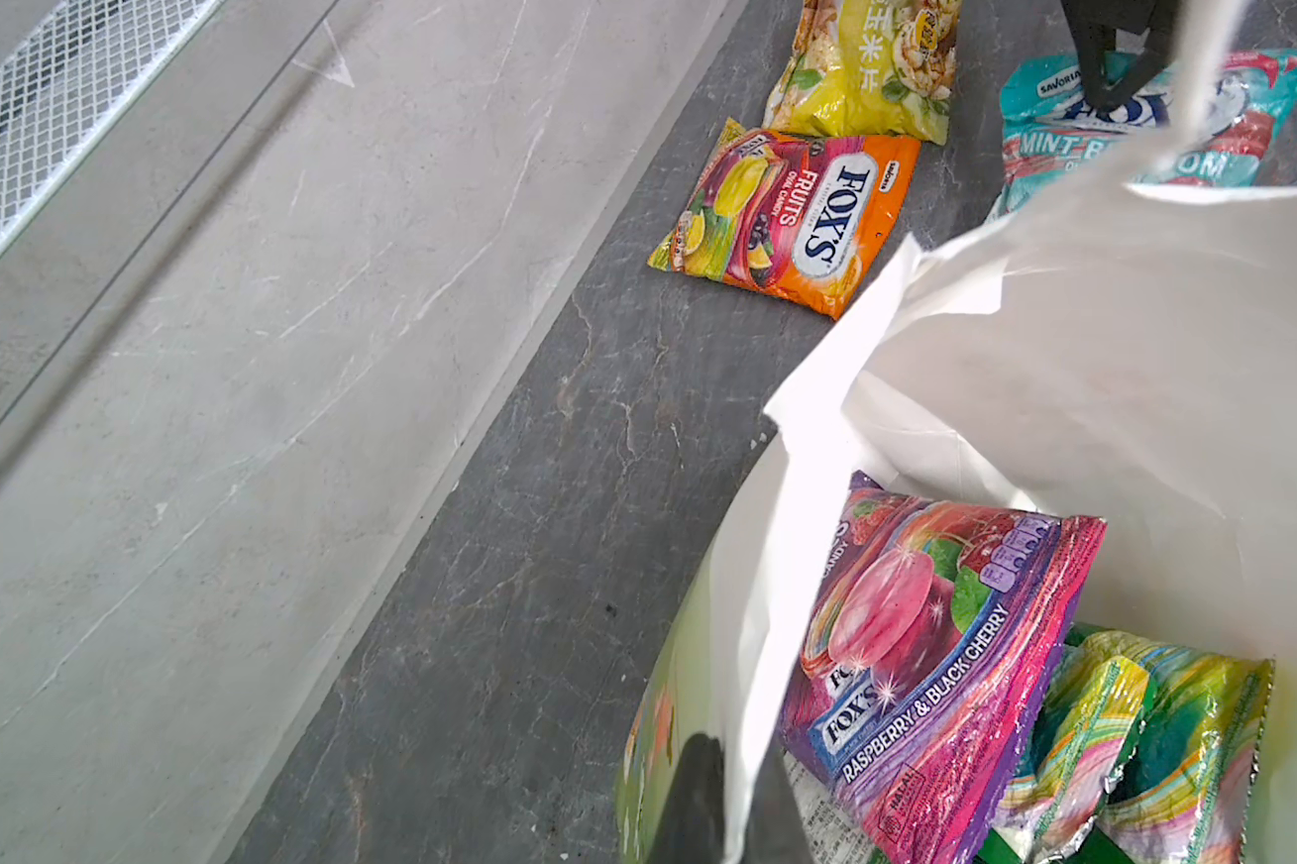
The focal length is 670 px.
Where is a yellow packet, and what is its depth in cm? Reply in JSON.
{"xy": [871, 60], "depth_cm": 46.0}
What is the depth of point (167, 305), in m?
0.36
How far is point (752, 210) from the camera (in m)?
0.47
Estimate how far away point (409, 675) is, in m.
0.44
